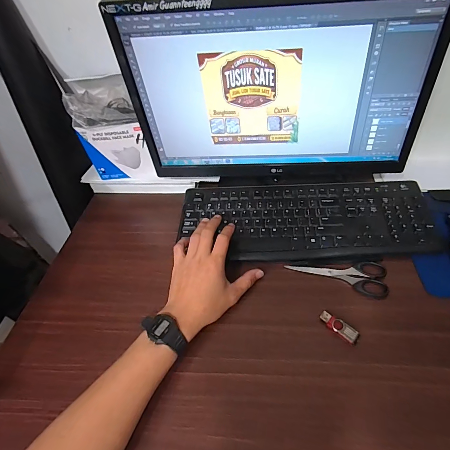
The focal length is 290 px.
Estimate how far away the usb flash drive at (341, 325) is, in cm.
39.2
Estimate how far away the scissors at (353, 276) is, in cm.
45.1
